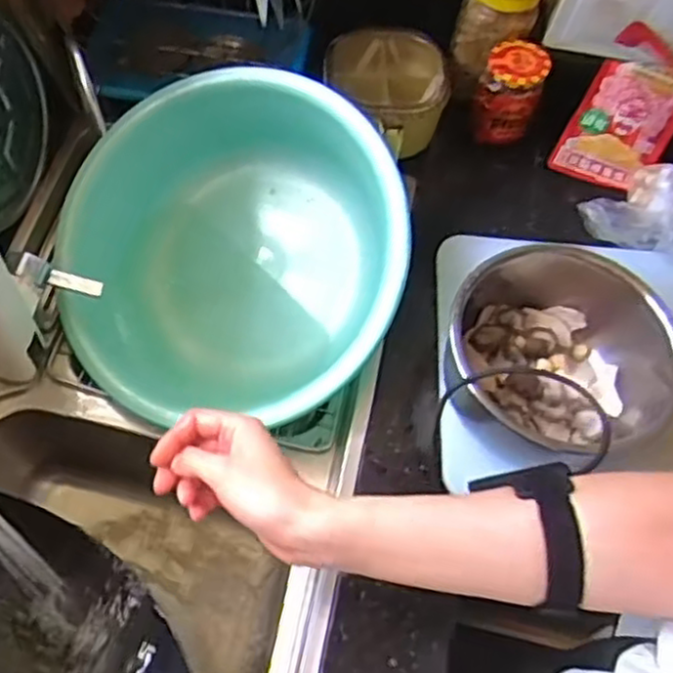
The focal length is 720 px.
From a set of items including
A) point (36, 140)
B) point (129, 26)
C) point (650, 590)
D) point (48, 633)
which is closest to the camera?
point (650, 590)

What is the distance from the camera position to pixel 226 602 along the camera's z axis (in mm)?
856

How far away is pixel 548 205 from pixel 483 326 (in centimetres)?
22.7

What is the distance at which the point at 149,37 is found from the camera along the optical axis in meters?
0.887

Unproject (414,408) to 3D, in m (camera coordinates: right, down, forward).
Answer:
(0.075, 0.072, 0.747)

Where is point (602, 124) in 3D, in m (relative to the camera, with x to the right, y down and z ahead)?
(0.303, -0.247, 0.869)

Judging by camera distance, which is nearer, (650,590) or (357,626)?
(650,590)

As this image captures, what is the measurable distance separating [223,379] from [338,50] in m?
0.412

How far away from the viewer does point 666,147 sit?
87.6cm

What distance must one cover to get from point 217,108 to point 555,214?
40.8 cm

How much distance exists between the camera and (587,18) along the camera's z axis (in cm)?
80.9

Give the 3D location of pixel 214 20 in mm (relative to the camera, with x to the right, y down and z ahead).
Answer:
(-156, -402, 886)

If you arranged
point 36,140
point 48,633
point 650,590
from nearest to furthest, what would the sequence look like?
1. point 650,590
2. point 48,633
3. point 36,140

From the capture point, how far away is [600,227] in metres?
0.835

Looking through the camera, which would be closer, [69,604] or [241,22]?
[69,604]

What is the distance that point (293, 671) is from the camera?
67.1 centimetres

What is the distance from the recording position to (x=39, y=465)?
0.850 meters

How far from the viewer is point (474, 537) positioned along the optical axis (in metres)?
0.465

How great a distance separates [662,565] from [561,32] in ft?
2.006

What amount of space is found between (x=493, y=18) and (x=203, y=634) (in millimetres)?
766

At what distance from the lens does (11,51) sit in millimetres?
719

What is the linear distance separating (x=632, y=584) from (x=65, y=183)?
0.755 metres

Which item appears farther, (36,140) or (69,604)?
(36,140)
